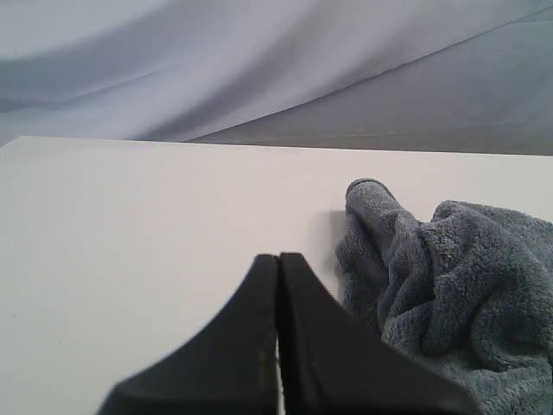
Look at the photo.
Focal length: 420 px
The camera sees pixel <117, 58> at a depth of 1063 millimeters.
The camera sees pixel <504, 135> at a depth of 1109 millimeters.
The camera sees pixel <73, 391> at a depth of 310 millimeters.
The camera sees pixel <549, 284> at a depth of 263 millimeters.
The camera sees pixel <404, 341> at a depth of 298 millimeters.
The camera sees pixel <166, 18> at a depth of 1002 millimeters.
